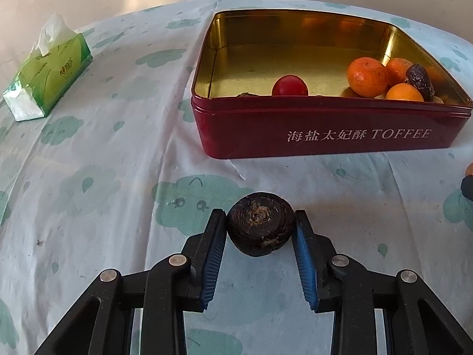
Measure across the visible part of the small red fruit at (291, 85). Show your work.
Actual span ≈ 2.6 cm
Endpoints: (273, 85), (306, 85)
Span in pixels = 306 - 273 = 33 px
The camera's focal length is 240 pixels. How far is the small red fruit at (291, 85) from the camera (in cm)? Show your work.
Depth = focal length · actual span / span in pixels = 240 · 2.6 / 33 = 18.9 cm
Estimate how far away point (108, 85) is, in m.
0.23
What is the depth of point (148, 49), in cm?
28.4
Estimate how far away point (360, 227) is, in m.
0.13
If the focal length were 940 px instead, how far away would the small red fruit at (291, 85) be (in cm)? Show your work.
Depth = focal length · actual span / span in pixels = 940 · 2.6 / 33 = 74.1 cm
